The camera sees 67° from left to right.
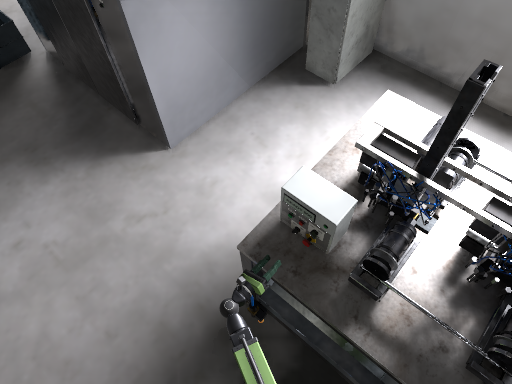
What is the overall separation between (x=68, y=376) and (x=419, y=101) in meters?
3.263

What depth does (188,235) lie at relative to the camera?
106.21 inches

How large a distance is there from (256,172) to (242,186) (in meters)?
0.164

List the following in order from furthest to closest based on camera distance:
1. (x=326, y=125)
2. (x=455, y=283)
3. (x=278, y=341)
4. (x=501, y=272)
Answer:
(x=326, y=125)
(x=278, y=341)
(x=455, y=283)
(x=501, y=272)

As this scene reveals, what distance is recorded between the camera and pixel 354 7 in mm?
2871

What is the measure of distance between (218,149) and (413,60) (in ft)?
6.374

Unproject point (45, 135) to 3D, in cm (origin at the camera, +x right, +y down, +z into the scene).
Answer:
(-175.8, -47.2, 323.9)

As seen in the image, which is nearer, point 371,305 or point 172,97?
point 371,305

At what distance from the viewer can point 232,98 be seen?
3.356 meters

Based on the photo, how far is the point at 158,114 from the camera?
109.79 inches

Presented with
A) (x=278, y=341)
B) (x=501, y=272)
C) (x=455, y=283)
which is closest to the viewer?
(x=501, y=272)

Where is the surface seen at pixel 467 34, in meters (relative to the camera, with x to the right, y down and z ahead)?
(1.637, -1.219, 3.002)

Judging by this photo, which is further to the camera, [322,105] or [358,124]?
[322,105]

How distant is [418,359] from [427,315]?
0.545 feet

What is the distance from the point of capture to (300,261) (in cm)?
168.8

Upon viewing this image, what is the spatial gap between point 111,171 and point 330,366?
82.49 inches

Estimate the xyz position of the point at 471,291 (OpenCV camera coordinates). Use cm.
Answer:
(88.6, 40.9, 159.4)

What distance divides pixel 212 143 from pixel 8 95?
198.8cm

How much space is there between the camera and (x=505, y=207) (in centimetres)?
145.3

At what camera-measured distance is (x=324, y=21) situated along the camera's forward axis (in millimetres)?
3059

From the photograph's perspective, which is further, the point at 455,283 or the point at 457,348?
the point at 455,283

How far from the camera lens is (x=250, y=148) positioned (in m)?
3.094

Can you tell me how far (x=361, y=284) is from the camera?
157.4 centimetres
